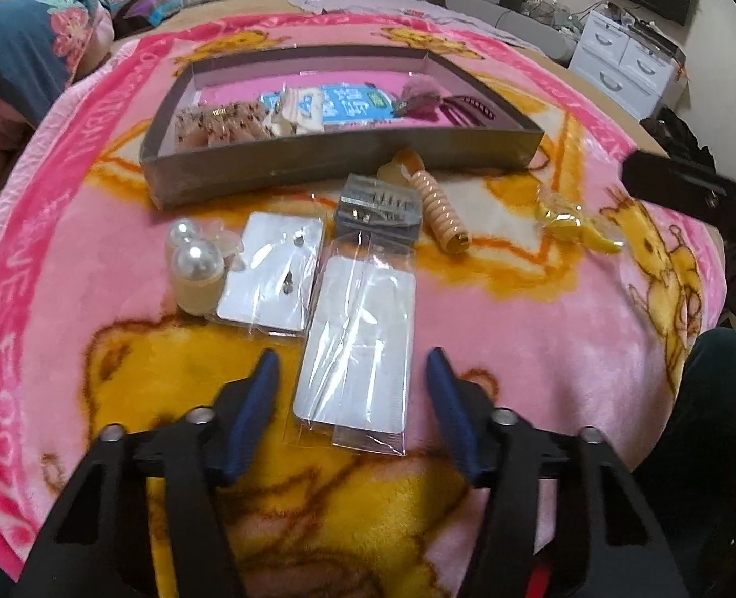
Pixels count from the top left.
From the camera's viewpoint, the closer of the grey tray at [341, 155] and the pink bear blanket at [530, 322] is the pink bear blanket.
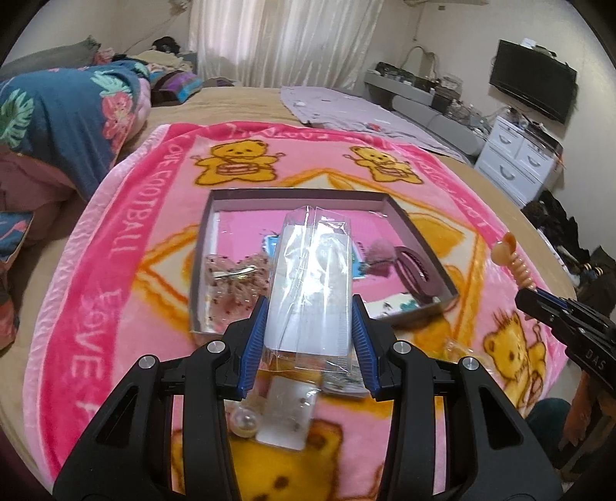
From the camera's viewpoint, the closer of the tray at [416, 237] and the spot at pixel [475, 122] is the tray at [416, 237].
